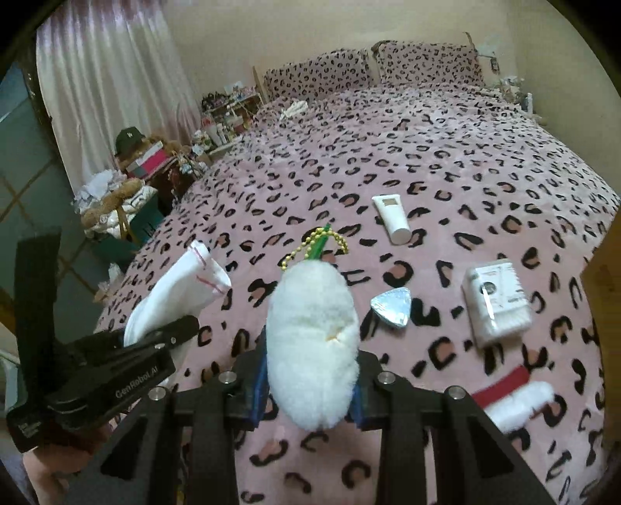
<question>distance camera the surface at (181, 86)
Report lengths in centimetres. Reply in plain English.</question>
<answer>Roughly 128.7 cm from the viewpoint.</answer>
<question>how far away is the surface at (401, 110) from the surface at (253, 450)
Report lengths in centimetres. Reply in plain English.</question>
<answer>That's roughly 101.4 cm.</answer>
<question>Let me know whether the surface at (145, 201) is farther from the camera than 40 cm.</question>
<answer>yep</answer>
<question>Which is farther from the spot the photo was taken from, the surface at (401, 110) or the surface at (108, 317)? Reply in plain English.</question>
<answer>The surface at (401, 110) is farther.</answer>
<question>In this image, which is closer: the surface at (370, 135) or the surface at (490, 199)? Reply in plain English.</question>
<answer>I'd say the surface at (490, 199).</answer>
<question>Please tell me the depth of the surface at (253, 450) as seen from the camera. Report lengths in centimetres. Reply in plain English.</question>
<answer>Its depth is about 19.1 cm.</answer>
